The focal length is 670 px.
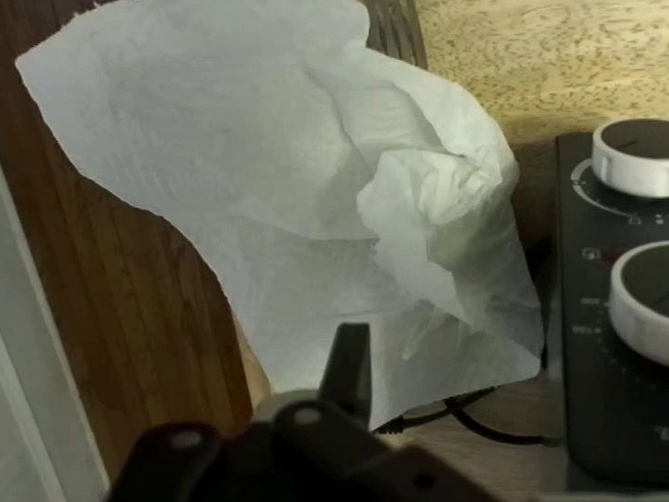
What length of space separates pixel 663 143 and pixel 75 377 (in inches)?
71.11

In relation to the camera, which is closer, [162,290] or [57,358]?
[162,290]

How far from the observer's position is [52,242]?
164.8 cm

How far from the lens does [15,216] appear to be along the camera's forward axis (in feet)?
5.371

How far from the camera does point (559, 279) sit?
0.204m

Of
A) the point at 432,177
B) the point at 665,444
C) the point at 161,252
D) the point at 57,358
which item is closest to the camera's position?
the point at 665,444

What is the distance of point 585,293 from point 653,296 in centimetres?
3.1

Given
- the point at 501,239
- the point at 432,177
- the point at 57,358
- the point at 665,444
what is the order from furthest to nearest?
the point at 57,358 > the point at 501,239 > the point at 432,177 > the point at 665,444

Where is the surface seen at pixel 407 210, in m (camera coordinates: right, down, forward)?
(0.031, -0.017, 0.282)

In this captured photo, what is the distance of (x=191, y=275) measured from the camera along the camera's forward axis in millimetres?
1586

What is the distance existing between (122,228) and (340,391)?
5.014 feet

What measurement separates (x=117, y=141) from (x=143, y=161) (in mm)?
14

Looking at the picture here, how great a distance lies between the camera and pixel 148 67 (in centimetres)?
29.5

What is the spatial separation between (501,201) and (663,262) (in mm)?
134

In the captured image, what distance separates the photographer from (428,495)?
0.087 metres

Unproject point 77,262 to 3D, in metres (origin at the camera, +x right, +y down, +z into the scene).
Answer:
(-0.584, 0.029, 1.657)

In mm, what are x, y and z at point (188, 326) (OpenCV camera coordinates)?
(-339, 179, 1654)

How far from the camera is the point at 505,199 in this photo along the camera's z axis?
306mm

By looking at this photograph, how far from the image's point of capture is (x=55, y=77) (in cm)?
31.3

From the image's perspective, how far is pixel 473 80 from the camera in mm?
314

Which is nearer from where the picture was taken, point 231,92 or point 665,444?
point 665,444

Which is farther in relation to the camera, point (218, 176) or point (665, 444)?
point (218, 176)

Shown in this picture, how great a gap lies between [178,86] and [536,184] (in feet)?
0.561
